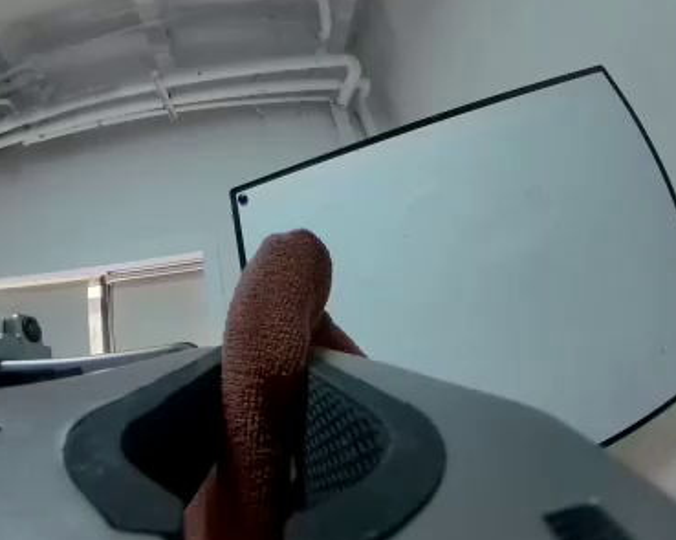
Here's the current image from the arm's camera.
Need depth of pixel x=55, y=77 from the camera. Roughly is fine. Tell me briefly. Roughly 1.2 meters.
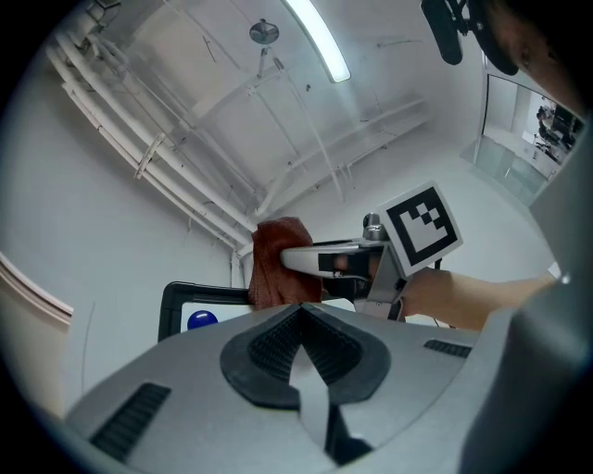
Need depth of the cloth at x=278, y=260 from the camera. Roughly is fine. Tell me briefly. Roughly 0.2 meters.
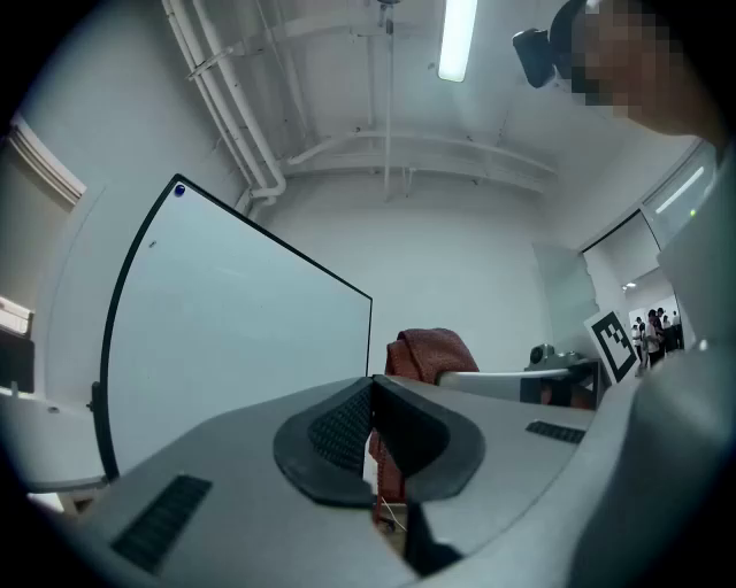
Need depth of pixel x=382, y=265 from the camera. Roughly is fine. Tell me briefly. Roughly 1.6 meters.
